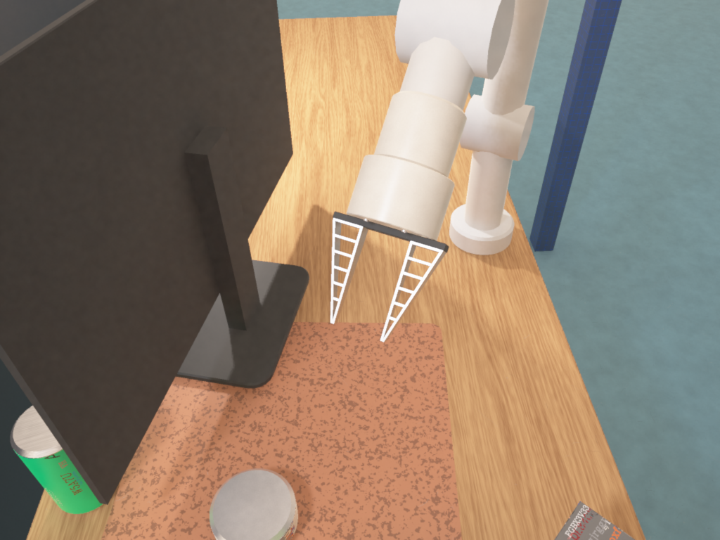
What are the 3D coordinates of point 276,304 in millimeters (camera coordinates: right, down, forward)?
(-115, 48, 817)

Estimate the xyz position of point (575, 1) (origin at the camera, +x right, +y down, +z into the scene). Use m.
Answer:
(1.530, -1.904, 4.196)

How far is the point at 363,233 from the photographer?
1.671ft

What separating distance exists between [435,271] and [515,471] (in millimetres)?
323

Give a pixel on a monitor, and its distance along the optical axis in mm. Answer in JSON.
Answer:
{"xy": [140, 214], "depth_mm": 538}

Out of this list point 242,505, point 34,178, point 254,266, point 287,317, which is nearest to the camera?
point 34,178

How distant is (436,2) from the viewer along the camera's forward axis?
471 mm

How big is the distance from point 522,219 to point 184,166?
1979 mm

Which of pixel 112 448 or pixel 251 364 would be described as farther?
pixel 251 364

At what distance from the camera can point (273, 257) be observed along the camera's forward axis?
905mm

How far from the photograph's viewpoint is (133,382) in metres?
0.565

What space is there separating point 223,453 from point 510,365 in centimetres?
36.5

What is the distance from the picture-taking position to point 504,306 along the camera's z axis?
2.701 ft

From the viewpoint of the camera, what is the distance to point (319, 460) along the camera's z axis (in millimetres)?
656

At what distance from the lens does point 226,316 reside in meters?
0.772

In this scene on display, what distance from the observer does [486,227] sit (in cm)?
88.5

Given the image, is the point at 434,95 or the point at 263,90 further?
the point at 263,90

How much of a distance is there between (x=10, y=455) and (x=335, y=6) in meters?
3.839
